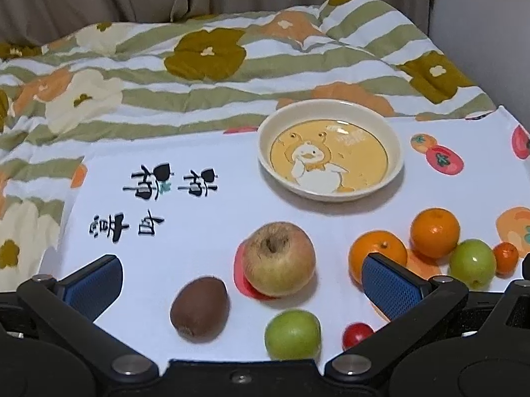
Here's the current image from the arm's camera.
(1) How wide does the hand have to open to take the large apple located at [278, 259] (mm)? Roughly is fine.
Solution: 68
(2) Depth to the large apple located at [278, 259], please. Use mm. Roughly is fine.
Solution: 332
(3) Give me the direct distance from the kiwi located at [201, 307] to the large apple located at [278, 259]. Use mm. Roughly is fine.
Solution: 84
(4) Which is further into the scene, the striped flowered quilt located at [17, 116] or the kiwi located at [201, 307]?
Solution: striped flowered quilt
